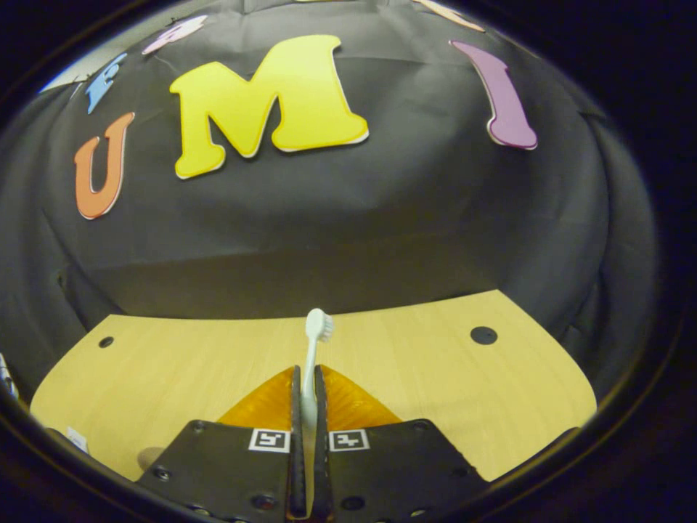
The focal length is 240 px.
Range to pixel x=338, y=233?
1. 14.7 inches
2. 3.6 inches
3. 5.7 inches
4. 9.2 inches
1.
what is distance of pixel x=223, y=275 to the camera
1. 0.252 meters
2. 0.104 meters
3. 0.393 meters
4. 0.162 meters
3.
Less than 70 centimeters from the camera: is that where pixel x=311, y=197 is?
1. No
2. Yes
2.
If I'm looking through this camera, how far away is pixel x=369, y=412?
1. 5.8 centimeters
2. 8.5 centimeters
2.
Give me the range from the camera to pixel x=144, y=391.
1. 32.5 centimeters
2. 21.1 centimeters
2.
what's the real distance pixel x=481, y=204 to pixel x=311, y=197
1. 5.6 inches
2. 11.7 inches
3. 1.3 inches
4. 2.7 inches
2.
